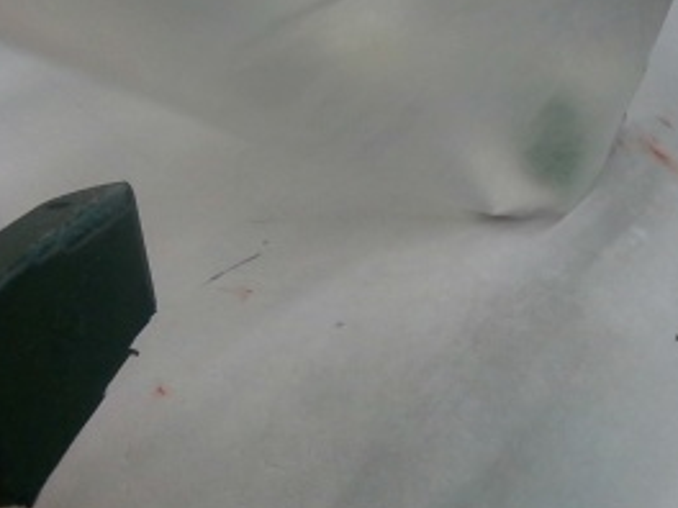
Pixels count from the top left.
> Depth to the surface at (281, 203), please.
0.236 m
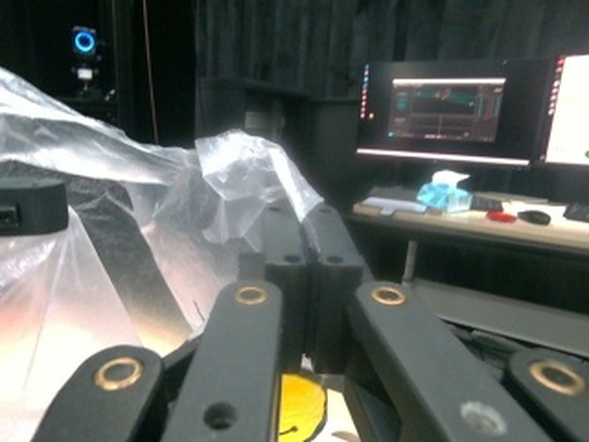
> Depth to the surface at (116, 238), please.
0.187 m
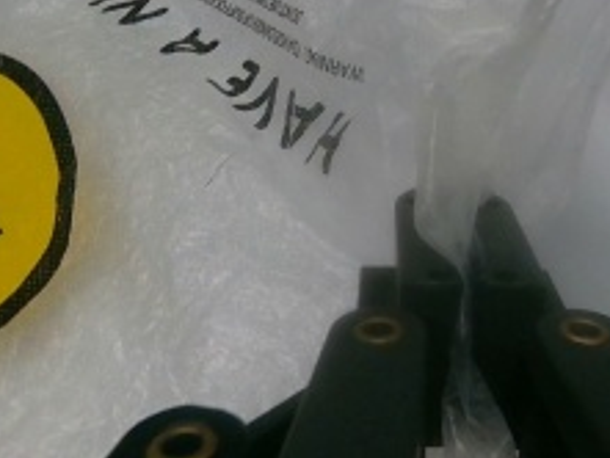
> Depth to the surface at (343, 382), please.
0.063 m
